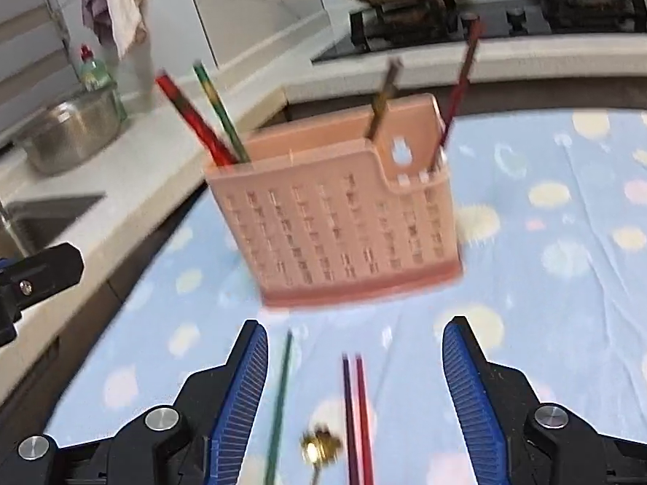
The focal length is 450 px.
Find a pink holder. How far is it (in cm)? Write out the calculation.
Position in the image: (334, 215)
Edge pixels: (231, 231), (449, 186)
Size in the image = √((449 − 231)² + (231 − 186)²) = 223 px
Actual size ≈ 17.8 cm
Distance = focal length × actual size / size in the image = 450 × 17.8 / 223 = 35.9 cm
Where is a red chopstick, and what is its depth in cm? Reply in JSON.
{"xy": [350, 412], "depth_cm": 29.8}
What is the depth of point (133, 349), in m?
0.40
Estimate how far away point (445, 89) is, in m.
0.75
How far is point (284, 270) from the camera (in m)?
0.38
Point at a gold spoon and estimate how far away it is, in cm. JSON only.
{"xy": [321, 445], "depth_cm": 27.4}
